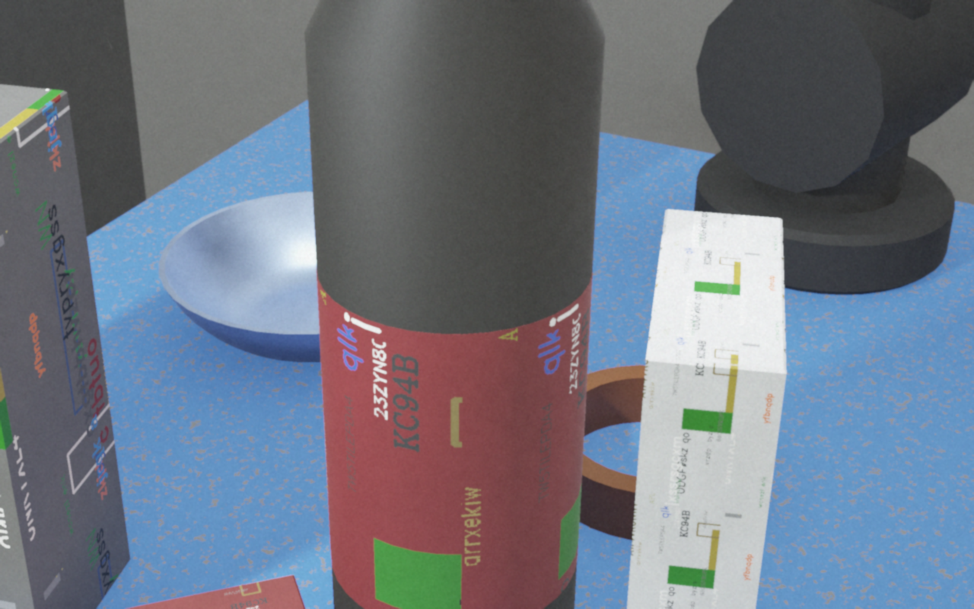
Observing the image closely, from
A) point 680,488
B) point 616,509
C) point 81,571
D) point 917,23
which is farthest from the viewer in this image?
point 917,23

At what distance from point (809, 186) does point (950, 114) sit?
8.930ft

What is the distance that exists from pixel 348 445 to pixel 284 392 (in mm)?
224

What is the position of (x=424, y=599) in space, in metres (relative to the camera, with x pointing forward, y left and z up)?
(0.485, 0.021, -0.097)

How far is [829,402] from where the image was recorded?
0.688m

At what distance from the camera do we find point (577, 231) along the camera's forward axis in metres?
0.441

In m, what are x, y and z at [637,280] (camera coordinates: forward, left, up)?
(0.790, -0.080, 0.013)

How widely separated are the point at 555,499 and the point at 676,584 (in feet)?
0.230

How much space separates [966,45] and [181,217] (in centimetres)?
44.1

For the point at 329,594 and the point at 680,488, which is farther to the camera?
the point at 329,594

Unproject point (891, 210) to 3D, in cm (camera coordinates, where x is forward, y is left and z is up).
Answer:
(78.8, -21.5, 5.0)

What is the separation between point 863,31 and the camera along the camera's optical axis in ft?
2.323

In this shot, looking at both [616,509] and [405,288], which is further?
[616,509]

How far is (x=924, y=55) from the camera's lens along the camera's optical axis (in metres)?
0.740

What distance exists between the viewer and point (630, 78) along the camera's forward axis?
3.482m

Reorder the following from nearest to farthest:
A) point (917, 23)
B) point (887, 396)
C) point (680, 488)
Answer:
1. point (680, 488)
2. point (887, 396)
3. point (917, 23)

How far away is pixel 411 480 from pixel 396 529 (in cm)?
2.1

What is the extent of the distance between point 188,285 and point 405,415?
309 mm

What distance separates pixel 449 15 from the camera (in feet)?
1.298

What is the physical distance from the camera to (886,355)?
2.382 feet

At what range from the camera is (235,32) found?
373.3 centimetres

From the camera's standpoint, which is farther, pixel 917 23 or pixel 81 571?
pixel 917 23

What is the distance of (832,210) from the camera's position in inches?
30.82
